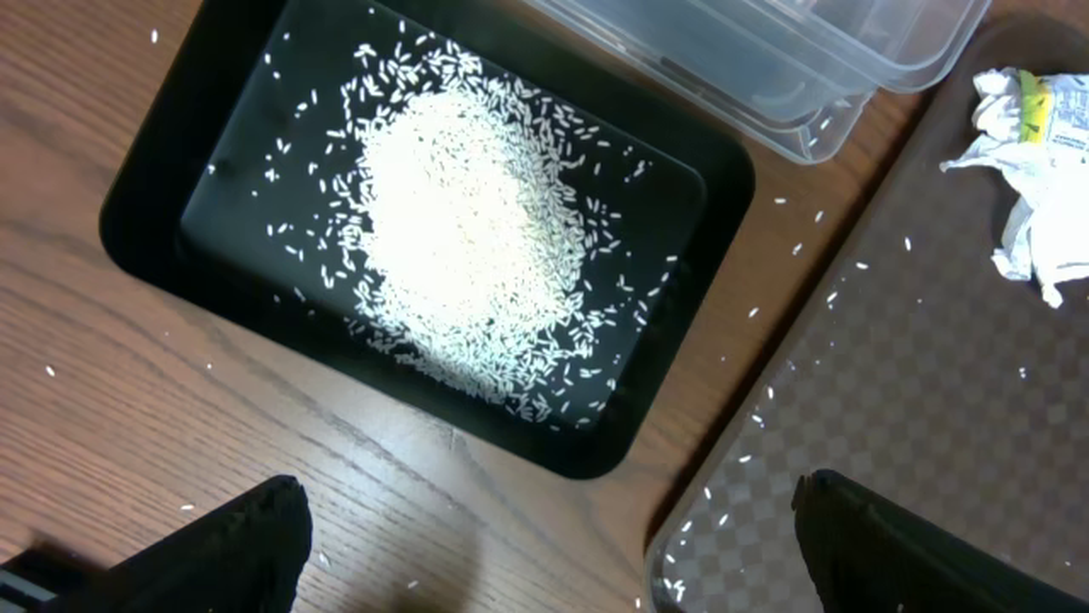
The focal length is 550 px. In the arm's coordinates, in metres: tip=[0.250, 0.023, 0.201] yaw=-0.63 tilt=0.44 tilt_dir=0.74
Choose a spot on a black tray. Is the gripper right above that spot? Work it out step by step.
Black tray: pixel (188, 240)
Spot straight below the gripper: (510, 361)
Error right in the image ≈ -0.170 m
Error up in the image ≈ 0.064 m
Image right, in the arm's axes = (cos(yaw), sin(yaw)) = (cos(-0.63), sin(-0.63)) = (0.808, -0.589)
Image up, in the arm's axes = (-sin(yaw), cos(yaw)) = (0.589, 0.808)
Move = error right * image right + error up * image up = -0.170 * (0.808, -0.589) + 0.064 * (0.589, 0.808) = (-0.100, 0.152) m
New position = tip + move = (0.250, 0.023) + (-0.100, 0.152) = (0.150, 0.175) m
Length of the move = sqrt((-0.100)^2 + 0.152^2) = 0.182 m
Lined up (within 0.02 m)? 0.182 >= 0.02, so no
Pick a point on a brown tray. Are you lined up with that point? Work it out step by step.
Brown tray: pixel (897, 401)
Spot straight below the gripper: (510, 361)
Error right in the image ≈ 0.225 m
Error up in the image ≈ -0.024 m
Image right, in the arm's axes = (cos(yaw), sin(yaw)) = (cos(-0.63), sin(-0.63)) = (0.808, -0.589)
Image up, in the arm's axes = (-sin(yaw), cos(yaw)) = (0.589, 0.808)
Move = error right * image right + error up * image up = 0.225 * (0.808, -0.589) + (-0.024) * (0.589, 0.808) = (0.168, -0.152) m
New position = tip + move = (0.250, 0.023) + (0.168, -0.152) = (0.418, -0.129) m
Length of the move = sqrt(0.168^2 + (-0.152)^2) = 0.227 m
Lined up (within 0.02 m)? 0.227 >= 0.02, so no
